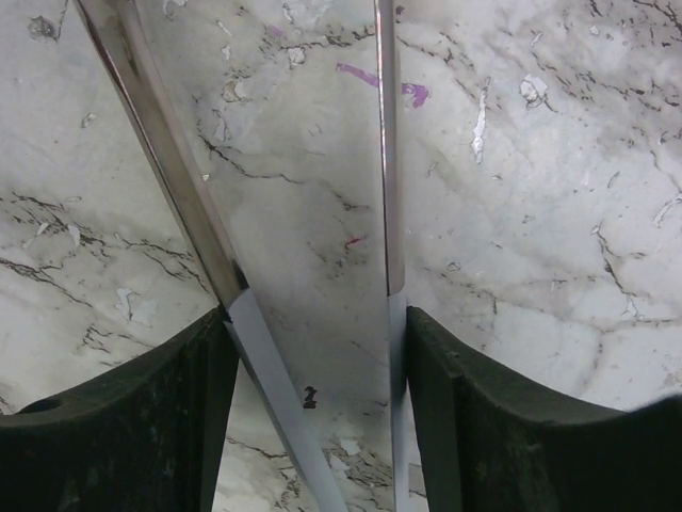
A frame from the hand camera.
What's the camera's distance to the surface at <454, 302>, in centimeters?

15 cm

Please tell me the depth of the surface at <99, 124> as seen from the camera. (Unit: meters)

0.13 m

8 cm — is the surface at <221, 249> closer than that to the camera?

No

